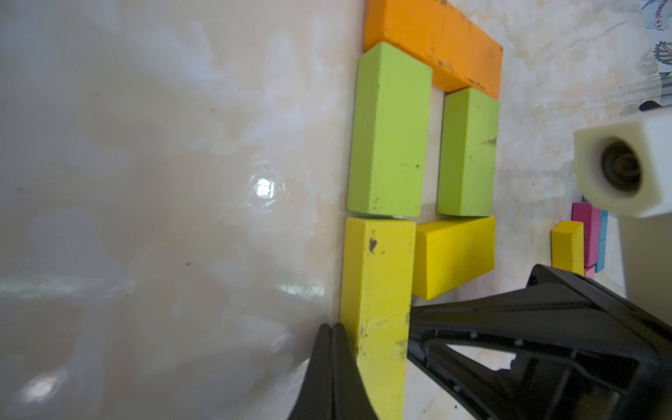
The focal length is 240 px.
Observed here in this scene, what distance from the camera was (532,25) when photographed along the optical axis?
17.6 cm

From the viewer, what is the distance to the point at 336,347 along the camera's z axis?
0.261ft

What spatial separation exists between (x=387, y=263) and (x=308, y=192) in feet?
0.131

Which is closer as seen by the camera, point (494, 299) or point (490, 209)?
point (494, 299)

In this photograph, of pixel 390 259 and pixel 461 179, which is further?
pixel 461 179

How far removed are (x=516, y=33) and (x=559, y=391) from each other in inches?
7.79

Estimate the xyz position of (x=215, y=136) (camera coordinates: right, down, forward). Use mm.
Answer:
(-36, -20, 73)

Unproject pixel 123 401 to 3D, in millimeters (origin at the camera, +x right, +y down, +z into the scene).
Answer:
(-58, 51, 65)

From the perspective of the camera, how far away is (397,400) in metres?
0.096

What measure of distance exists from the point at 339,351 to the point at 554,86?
10.51 inches

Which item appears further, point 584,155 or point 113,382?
point 584,155

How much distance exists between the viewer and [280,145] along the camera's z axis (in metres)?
0.084

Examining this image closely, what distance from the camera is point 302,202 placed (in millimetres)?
89

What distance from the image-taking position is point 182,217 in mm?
70

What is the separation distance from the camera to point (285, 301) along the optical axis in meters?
0.088

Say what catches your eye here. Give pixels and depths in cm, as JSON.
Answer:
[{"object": "long yellow block", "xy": [376, 291], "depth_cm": 8.9}, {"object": "lime block", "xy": [389, 134], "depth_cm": 9.0}]

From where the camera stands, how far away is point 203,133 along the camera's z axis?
7.1cm

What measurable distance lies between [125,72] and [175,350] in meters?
0.074
